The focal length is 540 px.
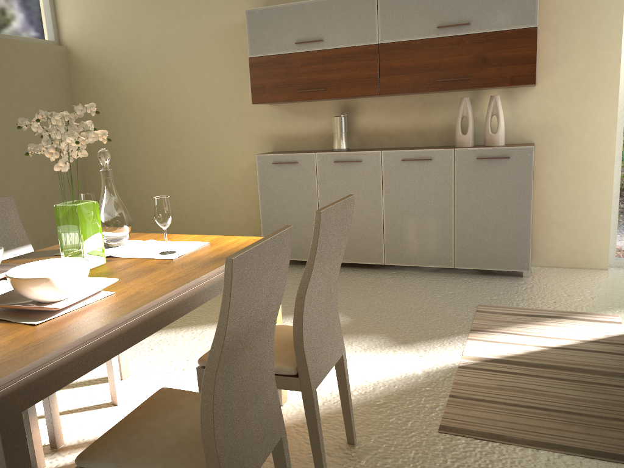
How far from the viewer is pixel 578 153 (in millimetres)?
4198

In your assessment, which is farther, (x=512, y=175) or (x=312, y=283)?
(x=512, y=175)

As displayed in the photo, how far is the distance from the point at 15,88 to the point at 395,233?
3897 mm

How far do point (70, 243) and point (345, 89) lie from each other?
296 cm

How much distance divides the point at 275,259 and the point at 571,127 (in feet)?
11.8

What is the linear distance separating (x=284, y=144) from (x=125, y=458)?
3992 millimetres

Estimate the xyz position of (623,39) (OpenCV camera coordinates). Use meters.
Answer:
(2.32, -1.44, 4.02)

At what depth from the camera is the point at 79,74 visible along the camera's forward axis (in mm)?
5816

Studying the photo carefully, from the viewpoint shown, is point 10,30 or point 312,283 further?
point 10,30

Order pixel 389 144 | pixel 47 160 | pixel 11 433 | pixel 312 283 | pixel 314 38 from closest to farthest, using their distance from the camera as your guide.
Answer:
pixel 11 433 → pixel 312 283 → pixel 314 38 → pixel 389 144 → pixel 47 160

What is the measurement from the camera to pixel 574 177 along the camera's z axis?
4.24 meters

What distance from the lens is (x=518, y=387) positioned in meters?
2.55

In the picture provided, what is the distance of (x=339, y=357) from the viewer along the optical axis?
2.08 meters

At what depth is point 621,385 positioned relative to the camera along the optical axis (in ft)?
8.28

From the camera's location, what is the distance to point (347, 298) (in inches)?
156

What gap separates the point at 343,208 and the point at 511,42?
8.97ft

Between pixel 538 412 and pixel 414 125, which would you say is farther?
pixel 414 125

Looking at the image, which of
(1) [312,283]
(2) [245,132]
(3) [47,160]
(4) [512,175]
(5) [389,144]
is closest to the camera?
(1) [312,283]

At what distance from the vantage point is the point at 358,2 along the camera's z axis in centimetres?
424

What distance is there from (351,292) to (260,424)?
2.65 m

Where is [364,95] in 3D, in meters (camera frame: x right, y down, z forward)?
(0.43, -1.12, 4.38)

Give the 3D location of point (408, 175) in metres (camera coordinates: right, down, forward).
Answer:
(0.78, -0.47, 4.38)

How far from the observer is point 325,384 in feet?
8.84
